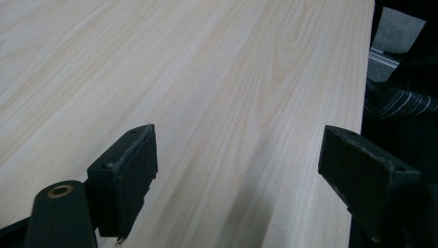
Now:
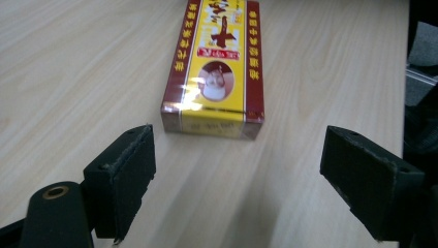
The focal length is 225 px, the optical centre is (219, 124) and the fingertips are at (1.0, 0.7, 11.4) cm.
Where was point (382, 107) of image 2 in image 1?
[348, 75]
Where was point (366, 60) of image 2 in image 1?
[335, 33]
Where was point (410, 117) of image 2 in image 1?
[375, 91]
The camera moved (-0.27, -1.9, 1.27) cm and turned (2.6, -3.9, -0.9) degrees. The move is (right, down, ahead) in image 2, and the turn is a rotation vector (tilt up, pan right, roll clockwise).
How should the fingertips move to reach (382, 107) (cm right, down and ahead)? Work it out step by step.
In image 1: (348, 75)
Lens distortion: small
Without the rotation = (348, 75) rotated by (-2.6, 3.9, 0.9) degrees = (369, 86)
Disparity in y = 86 - 107 = -21 px
Pixels from centre = 86 - 124 = -38 px
Depth = (focal length * move down - pixels from centre * move ahead) / disparity = (225 * (-1.9) - (-38) * 1.27) / (-21) = (-427.5 - (-48.26)) / (-21) = -379.24 / (-21) = 18.1 cm
Right of the camera ≈ 13.3 cm
Down from the camera ≈ -1.3 cm
From the fingertips = (right, down, depth) - fingertips = (13.3, -1.3, 18.1) - (1.0, 0.7, 11.4) = (12.3, -2.0, 6.7) cm
Would the fingertips close on that exact spot? no
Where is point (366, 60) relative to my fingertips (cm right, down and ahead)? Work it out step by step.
In image 1: (335, 33)
Lens distortion: small
Without the rotation = (335, 33) rotated by (-2.6, 3.9, 0.9) degrees = (354, 43)
Disparity in y = 43 - 60 = -17 px
Pixels from centre = 43 - 124 = -81 px
Depth = (focal length * move down - pixels from centre * move ahead) / disparity = (225 * (-1.9) - (-81) * 1.27) / (-17) = (-427.5 - (-102.87)) / (-17) = -324.63 / (-17) = 19.1 cm
Right of the camera = (x - centre x) * depth / focal length = (366 - 219) * 19.1 / 225 = 12.5 cm
Down from the camera = (y - centre y) * depth / focal length = (60 - 124) * 19.1 / 225 = -5.4 cm
From the fingertips = (right, down, depth) - fingertips = (12.5, -5.4, 19.1) - (1.0, 0.7, 11.4) = (11.5, -6.1, 7.7) cm
Would the fingertips close on that exact spot? no
